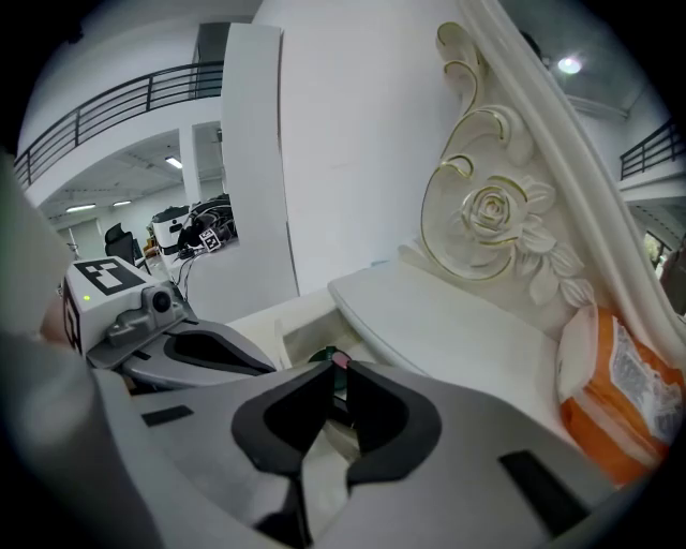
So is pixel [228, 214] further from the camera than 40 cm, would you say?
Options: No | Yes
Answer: Yes
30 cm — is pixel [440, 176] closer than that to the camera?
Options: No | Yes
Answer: Yes
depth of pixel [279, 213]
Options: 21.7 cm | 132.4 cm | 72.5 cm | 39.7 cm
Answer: 72.5 cm
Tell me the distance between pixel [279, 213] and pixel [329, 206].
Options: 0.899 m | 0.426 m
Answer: 0.426 m
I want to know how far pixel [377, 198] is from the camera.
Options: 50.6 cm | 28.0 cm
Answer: 28.0 cm
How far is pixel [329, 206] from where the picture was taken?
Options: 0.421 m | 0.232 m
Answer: 0.421 m
